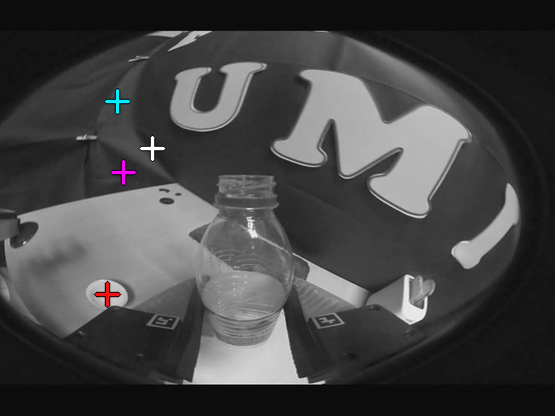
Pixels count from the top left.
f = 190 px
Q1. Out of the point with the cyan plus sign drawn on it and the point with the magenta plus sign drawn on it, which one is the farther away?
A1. the point with the magenta plus sign drawn on it

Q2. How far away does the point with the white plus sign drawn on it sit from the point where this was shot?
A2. around 59.0 cm

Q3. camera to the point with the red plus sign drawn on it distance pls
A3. around 18.5 cm

